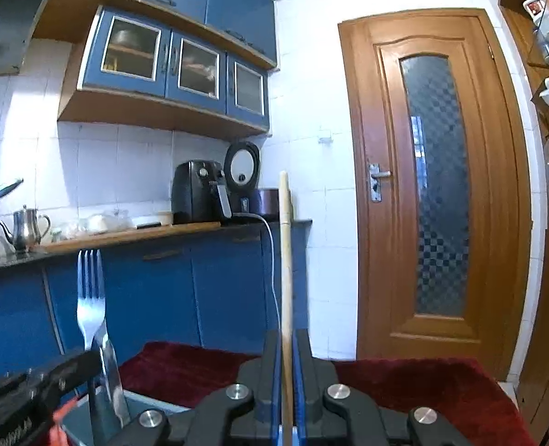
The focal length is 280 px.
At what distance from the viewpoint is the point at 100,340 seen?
171 mm

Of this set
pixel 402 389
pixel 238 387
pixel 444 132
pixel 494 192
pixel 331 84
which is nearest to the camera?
pixel 238 387

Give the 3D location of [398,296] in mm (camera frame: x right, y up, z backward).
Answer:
(591, -336, -1219)

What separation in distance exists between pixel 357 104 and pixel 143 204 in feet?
3.744

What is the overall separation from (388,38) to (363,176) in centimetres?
79.0

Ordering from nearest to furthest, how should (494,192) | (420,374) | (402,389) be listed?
(402,389) < (420,374) < (494,192)

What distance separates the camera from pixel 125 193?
116.4cm

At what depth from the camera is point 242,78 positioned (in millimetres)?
1389

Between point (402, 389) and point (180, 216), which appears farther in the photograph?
point (180, 216)

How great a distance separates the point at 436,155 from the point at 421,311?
0.735 m

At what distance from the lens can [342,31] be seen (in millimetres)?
1297

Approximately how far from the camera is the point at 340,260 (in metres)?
1.408

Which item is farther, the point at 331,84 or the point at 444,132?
the point at 331,84

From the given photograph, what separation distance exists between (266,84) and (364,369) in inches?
64.23

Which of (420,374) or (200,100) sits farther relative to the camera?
(200,100)

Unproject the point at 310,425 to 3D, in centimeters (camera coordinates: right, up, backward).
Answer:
(0.9, -5.4, -6.2)

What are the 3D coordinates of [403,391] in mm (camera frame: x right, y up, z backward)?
(164, -207, -281)

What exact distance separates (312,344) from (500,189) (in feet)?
4.263

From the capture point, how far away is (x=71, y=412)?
0.404 ft

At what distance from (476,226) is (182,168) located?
4.311ft

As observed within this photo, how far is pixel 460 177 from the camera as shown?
3.452ft

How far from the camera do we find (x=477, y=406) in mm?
210

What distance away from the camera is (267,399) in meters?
0.068
